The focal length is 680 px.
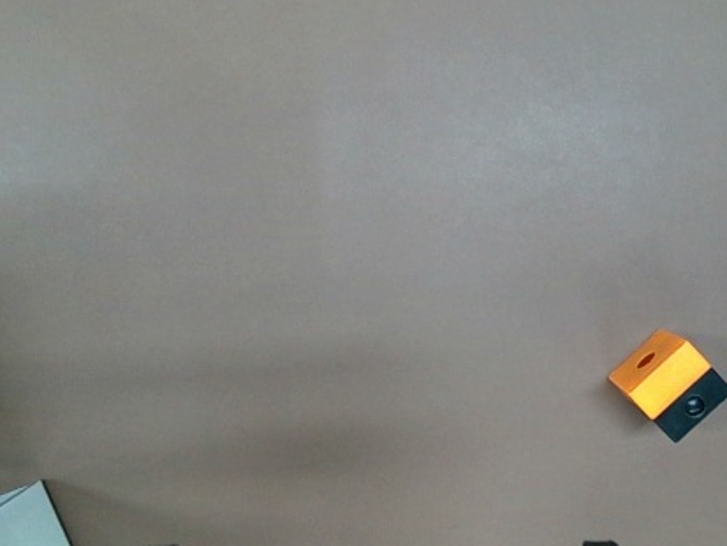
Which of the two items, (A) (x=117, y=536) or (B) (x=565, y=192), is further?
(A) (x=117, y=536)

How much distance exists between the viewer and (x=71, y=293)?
2.303 feet

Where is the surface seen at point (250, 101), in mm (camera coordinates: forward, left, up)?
(672, 106, 163)

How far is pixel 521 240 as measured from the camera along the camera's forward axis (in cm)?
65.6

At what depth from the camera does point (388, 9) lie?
652 millimetres

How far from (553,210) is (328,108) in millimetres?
238

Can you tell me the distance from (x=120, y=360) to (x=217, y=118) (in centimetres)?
25.8

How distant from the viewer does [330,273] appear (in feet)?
2.221

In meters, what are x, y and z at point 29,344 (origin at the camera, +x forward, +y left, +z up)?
(0.710, 0.333, -0.072)

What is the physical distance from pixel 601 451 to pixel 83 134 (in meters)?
0.598

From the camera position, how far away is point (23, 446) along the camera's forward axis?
28.26 inches

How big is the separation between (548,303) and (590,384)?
0.093 metres

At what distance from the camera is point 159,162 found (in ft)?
2.247

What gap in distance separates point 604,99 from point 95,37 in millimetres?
487

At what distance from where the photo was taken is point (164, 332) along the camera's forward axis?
0.696 metres

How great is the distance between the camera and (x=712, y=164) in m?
0.632

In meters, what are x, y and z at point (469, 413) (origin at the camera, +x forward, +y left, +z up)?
(0.674, -0.107, -0.141)

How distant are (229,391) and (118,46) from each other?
34.8 centimetres

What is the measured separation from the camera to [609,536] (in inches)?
26.36

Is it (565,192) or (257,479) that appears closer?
(565,192)
